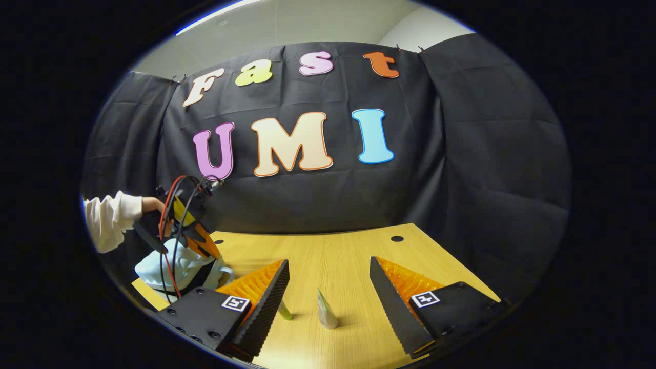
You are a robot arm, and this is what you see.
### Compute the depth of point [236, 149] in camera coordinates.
I'd estimate 74.7 cm.

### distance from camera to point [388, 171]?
Around 76.9 cm.

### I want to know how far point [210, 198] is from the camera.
Somewhere near 78.2 cm.

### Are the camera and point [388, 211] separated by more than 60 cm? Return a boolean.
True

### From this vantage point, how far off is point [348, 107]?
Depth: 74.5 cm.

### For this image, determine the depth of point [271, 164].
76.4 cm.

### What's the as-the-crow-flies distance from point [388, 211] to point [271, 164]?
Best guess: 65.0 cm.

